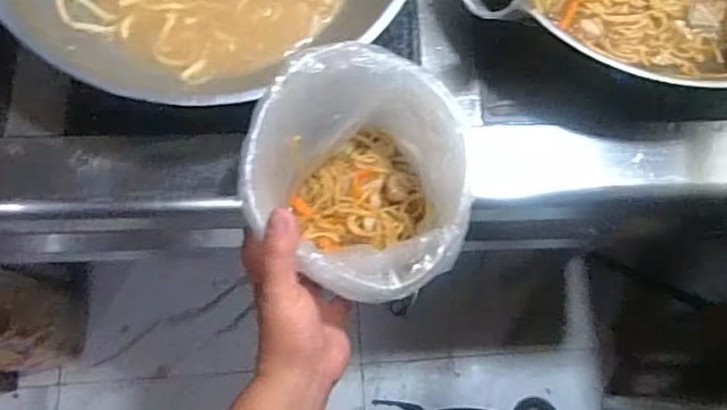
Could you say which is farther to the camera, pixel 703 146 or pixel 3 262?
pixel 3 262

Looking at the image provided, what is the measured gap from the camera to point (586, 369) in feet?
4.070

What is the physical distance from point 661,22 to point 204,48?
38.1 centimetres

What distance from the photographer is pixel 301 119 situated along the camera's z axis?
1.381ft

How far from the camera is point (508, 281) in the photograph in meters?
1.247

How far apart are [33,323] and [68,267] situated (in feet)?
0.398

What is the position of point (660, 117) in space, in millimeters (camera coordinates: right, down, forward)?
(268, -79, 546)

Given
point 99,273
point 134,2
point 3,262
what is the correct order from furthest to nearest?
point 99,273, point 3,262, point 134,2

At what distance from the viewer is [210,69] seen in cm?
48.5

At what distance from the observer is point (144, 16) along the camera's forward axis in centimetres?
49.8

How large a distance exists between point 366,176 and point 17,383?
1.122m

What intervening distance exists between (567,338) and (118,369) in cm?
95.0

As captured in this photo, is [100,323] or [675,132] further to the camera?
[100,323]

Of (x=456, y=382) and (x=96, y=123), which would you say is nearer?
(x=96, y=123)

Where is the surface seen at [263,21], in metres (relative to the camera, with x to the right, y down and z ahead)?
(-0.084, -0.153, 0.507)

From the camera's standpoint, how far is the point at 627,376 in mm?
1217

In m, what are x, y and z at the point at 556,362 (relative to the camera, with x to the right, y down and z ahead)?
(0.397, 0.323, 1.245)

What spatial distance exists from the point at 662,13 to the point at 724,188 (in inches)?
6.07

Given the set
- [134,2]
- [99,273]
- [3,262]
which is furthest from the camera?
[99,273]

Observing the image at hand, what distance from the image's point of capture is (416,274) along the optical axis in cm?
35.5

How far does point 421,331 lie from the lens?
1.255m

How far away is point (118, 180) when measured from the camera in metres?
0.568

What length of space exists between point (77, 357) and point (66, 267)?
0.651ft
